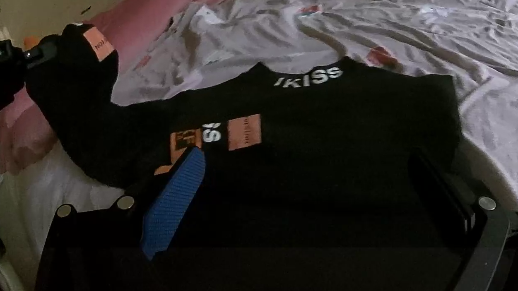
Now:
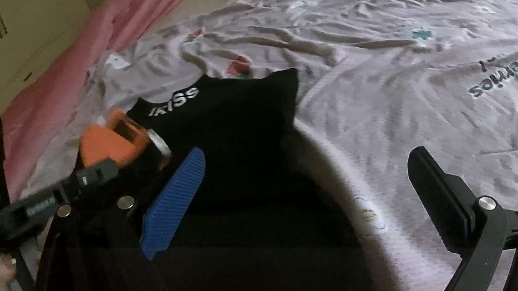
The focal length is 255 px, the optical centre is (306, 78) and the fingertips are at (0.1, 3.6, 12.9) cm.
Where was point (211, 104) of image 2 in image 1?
[357, 90]
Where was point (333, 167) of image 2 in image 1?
[499, 178]
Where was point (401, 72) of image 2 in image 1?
out of view
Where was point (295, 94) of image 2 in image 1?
[456, 102]
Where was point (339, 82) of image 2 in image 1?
[488, 99]
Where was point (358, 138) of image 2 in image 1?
[509, 155]
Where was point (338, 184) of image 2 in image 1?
[503, 194]
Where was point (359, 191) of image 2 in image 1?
out of view
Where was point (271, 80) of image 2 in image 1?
[429, 81]
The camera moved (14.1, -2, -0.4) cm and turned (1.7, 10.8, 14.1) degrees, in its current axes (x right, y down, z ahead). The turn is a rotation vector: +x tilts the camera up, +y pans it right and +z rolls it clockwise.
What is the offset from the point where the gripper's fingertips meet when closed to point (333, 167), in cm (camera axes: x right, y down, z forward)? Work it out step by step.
In image 1: (499, 178)
Lens distortion: too large to triangulate
Depth ≈ 20.3 cm
Right of the camera ≈ 2.2 cm
Down from the camera ≈ 7.5 cm
From the fingertips = (right, down, depth) - fingertips = (2.2, 7.5, 20.3) - (0.1, 3.6, 12.9) = (2.1, 3.9, 7.4) cm
Would the fingertips close on that exact spot? no
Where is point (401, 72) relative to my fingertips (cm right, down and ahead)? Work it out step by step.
In image 1: out of view, so can't triangulate
Depth ≈ 29.2 cm
Right of the camera ≈ 11.4 cm
Down from the camera ≈ -0.8 cm
From the fingertips = (right, down, depth) - fingertips = (11.4, -0.8, 29.2) - (0.1, 3.6, 12.9) = (11.3, -4.4, 16.3) cm
Would the fingertips close on that exact spot? no
